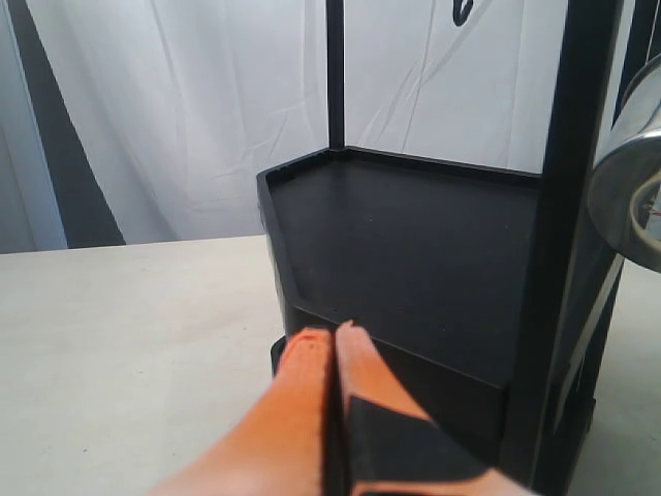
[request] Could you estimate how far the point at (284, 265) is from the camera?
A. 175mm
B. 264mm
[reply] B
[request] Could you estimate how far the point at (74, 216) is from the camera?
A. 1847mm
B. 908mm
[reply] B
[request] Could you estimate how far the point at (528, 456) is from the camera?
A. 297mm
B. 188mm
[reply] B
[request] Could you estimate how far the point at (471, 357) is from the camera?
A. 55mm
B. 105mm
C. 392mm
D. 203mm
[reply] D
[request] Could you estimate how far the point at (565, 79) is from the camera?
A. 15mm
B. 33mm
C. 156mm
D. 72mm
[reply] C
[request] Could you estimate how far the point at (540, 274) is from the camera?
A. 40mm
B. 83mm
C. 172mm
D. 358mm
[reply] C
